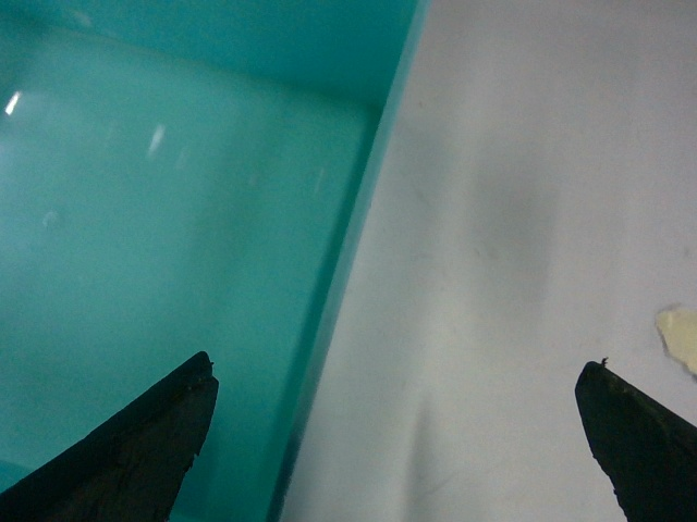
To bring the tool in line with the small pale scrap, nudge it right.
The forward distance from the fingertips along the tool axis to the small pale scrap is 0.098 meters.
